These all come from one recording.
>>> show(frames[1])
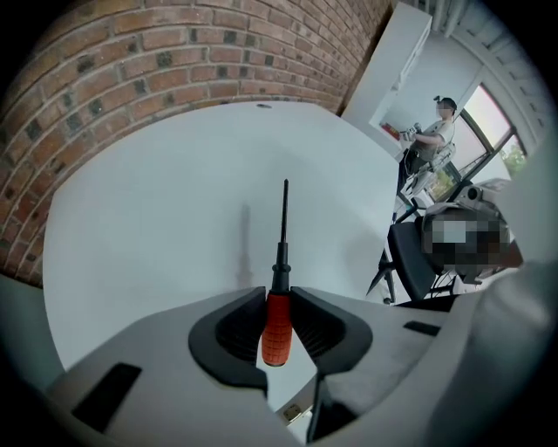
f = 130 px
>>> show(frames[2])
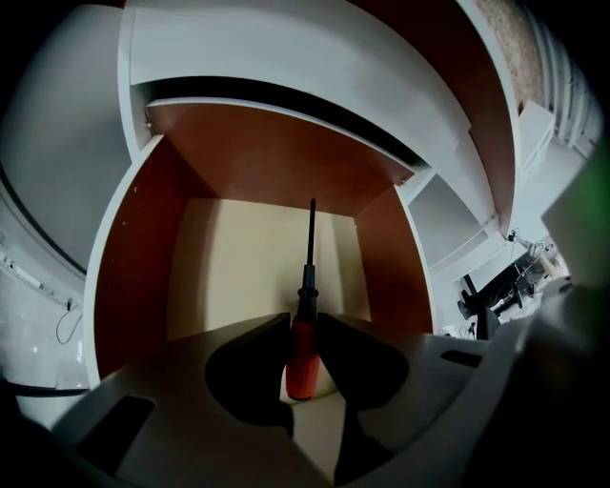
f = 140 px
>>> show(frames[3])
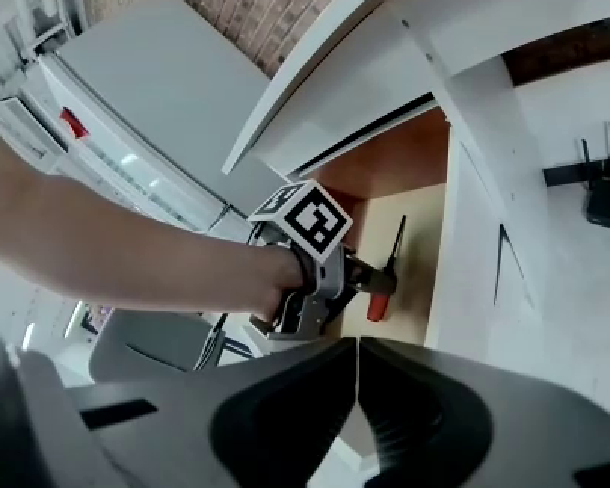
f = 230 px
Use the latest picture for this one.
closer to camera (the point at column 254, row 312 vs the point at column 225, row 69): the point at column 254, row 312
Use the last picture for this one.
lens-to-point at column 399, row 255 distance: 33 centimetres
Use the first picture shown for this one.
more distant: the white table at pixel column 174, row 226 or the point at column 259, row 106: the point at column 259, row 106
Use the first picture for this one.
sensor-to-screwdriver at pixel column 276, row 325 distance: 9 centimetres
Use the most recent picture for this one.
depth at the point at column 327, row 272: 22 centimetres
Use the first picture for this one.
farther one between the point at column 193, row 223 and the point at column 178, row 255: the point at column 193, row 223
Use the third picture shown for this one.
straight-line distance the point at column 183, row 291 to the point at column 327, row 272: 13 centimetres
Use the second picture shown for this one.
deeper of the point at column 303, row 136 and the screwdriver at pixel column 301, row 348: the point at column 303, row 136
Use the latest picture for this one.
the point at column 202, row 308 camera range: 21 centimetres
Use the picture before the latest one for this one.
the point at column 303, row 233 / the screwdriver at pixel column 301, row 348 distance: 15 centimetres
